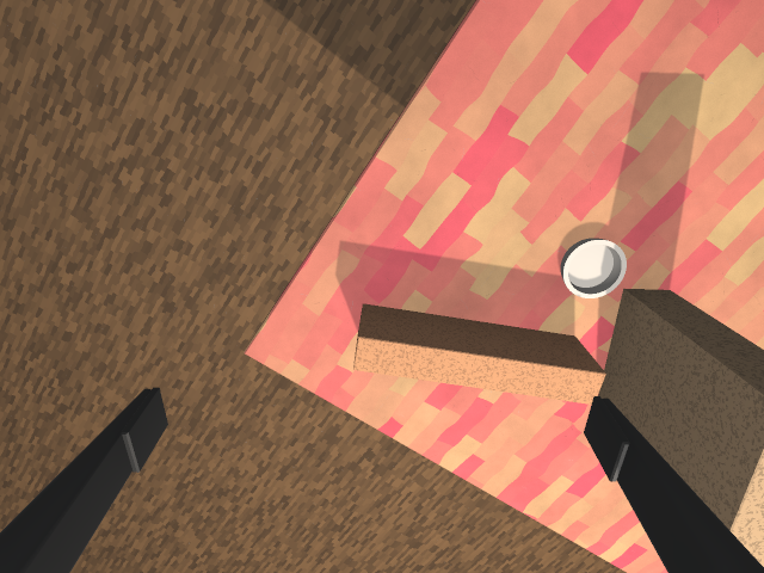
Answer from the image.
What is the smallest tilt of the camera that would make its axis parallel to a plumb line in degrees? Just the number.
21
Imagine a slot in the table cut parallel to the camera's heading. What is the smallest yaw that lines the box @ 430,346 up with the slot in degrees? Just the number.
83
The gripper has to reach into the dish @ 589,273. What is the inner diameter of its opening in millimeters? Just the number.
48
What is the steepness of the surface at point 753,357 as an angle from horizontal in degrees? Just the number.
90
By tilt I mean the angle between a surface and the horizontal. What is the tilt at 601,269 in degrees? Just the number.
0
